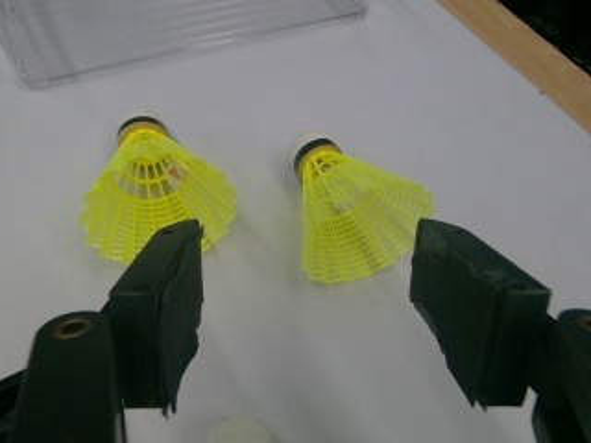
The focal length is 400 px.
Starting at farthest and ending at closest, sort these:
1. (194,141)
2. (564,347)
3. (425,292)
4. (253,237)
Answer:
(194,141) → (253,237) → (425,292) → (564,347)

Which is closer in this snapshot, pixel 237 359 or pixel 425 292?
pixel 425 292

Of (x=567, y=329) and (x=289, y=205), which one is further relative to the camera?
(x=289, y=205)

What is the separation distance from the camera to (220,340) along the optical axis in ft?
0.590

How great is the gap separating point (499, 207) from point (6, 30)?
32.8 centimetres

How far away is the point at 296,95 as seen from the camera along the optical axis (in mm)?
263

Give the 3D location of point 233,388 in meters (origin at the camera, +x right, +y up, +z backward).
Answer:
(-0.027, -0.072, -0.171)

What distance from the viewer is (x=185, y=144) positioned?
228 mm

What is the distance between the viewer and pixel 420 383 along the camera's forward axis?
18.9cm

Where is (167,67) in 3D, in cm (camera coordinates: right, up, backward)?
(-8.3, 9.9, -25.3)

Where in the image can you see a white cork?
(239, 432)

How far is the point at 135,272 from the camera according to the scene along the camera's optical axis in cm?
7.3

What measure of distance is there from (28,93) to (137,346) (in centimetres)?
22.5

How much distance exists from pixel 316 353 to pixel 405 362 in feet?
0.141

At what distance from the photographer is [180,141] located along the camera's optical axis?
0.228m

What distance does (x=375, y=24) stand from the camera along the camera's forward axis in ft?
1.037

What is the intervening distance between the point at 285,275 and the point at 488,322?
0.440ft

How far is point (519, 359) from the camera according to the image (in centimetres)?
7.3
